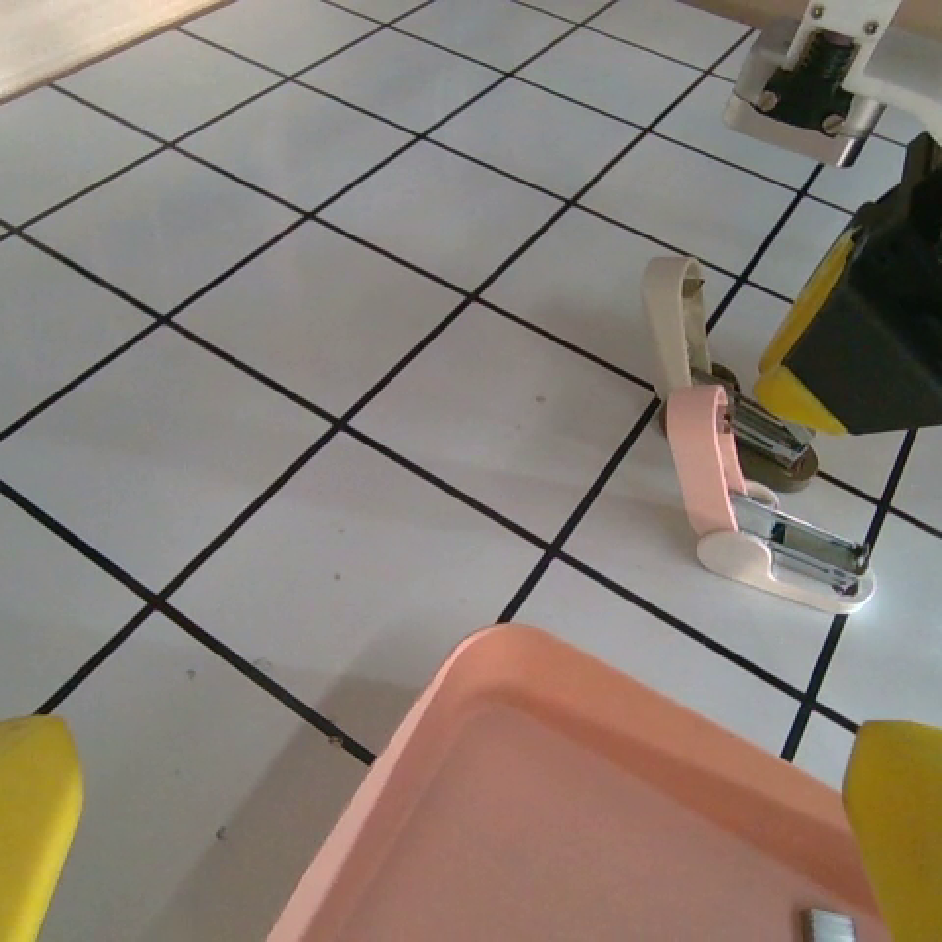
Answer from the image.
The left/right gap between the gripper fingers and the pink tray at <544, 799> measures twenty-six millimetres right.
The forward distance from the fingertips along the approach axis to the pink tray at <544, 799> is ninety-seven millimetres.
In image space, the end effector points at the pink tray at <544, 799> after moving down.
